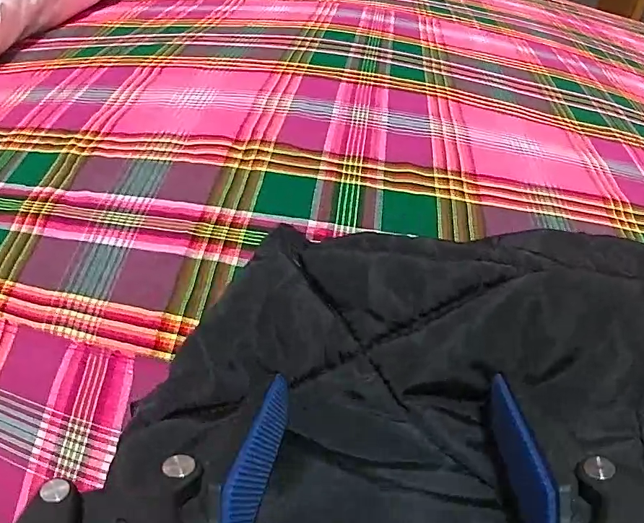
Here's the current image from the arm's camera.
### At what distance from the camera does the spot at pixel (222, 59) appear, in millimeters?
approx. 385 millimeters

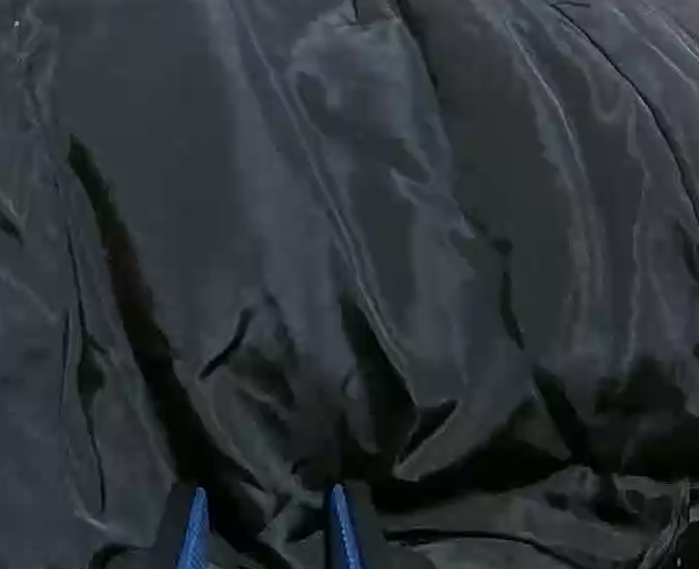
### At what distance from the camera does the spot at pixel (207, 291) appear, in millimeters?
approx. 107 millimeters

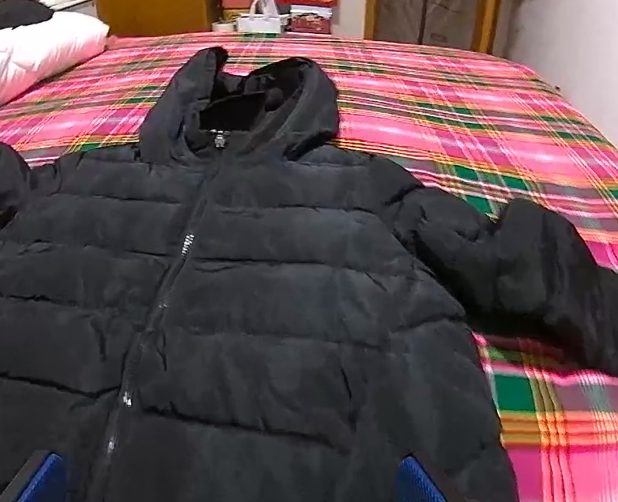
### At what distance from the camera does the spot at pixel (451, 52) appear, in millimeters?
approx. 1134 millimeters

